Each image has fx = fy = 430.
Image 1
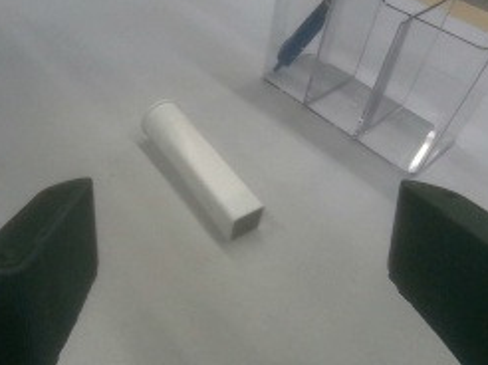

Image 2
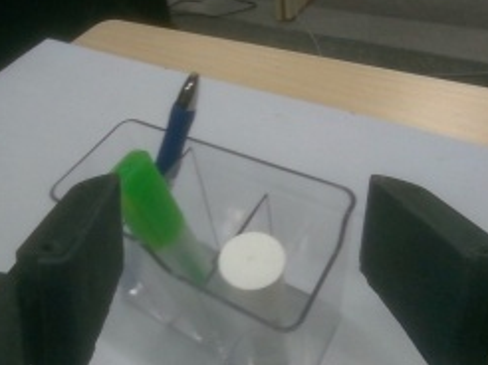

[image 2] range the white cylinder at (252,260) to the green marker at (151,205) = 0.05 m.
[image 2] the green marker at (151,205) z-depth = 0.18 m.
